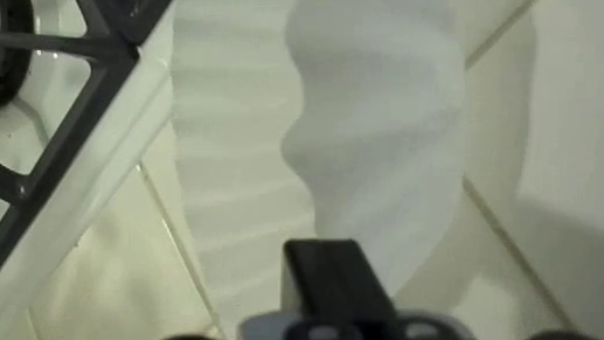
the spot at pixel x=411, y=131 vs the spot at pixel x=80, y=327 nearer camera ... The spot at pixel x=411, y=131
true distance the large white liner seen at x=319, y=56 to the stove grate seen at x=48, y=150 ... 245 mm
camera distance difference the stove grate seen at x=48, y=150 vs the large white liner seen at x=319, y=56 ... 208 mm
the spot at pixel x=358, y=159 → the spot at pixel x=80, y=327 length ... 221 mm
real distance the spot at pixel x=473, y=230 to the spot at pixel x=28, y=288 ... 256 mm
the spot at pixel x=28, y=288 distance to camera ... 422 mm
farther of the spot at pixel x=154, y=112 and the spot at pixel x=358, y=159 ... The spot at pixel x=154, y=112
